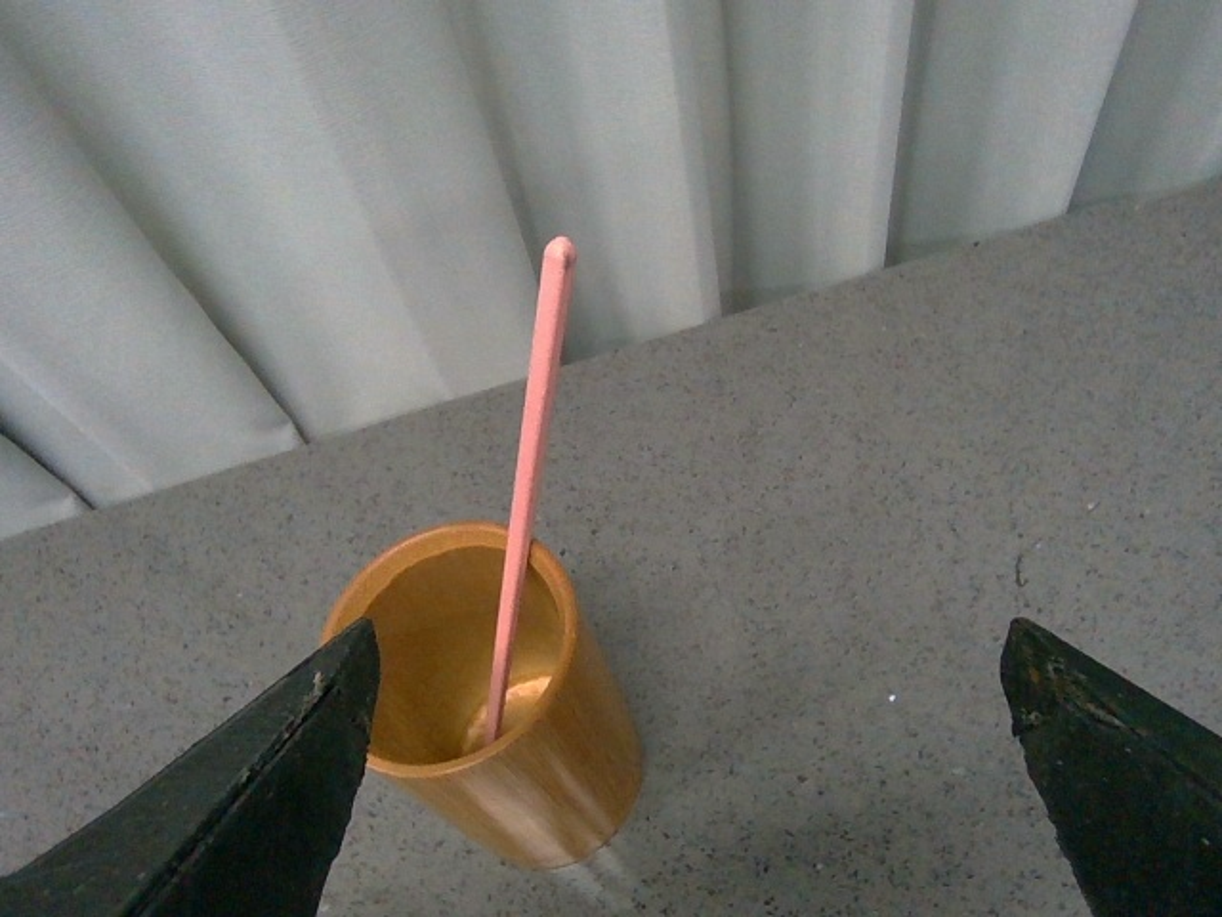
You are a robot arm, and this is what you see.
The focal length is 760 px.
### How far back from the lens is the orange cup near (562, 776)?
approx. 23.4 centimeters

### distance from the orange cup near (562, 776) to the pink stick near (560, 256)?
approx. 15.5 centimeters

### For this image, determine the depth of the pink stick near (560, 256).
approx. 19.0 centimeters

